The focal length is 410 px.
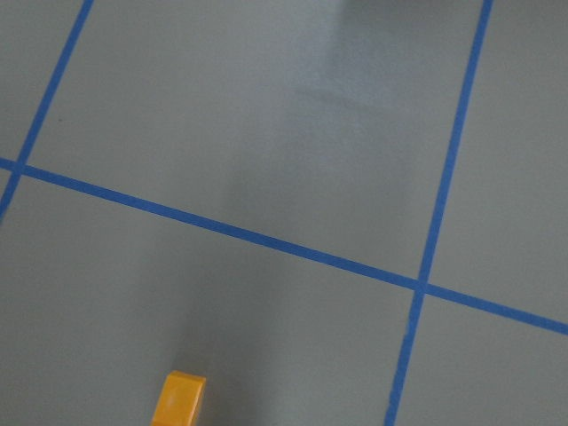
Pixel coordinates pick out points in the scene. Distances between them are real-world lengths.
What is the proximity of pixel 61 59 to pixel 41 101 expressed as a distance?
0.156 ft

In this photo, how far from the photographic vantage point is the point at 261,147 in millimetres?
403

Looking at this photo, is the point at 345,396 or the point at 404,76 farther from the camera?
the point at 404,76

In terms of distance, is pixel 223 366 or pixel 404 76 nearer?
pixel 223 366

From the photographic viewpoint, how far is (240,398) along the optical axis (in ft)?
1.201

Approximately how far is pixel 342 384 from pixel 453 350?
0.108 meters

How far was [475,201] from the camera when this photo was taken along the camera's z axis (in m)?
0.397

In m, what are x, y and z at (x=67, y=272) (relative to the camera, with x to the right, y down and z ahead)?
(-0.203, 0.057, 0.381)

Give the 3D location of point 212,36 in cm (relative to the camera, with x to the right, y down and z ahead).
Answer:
(-7.4, -17.9, 42.1)

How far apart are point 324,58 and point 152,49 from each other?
0.175m

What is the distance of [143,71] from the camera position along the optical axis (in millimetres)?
413

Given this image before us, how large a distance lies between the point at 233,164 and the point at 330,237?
0.384ft

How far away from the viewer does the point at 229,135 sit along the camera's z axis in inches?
15.92

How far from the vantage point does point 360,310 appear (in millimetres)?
380

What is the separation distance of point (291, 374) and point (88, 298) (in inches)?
7.82

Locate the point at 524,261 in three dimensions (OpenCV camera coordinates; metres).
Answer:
(0.228, 0.047, 0.389)

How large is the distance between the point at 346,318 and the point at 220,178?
0.177 meters

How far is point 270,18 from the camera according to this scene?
425mm

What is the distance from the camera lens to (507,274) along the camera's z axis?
0.387m

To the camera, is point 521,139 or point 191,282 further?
point 521,139

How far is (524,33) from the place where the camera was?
42.7 centimetres
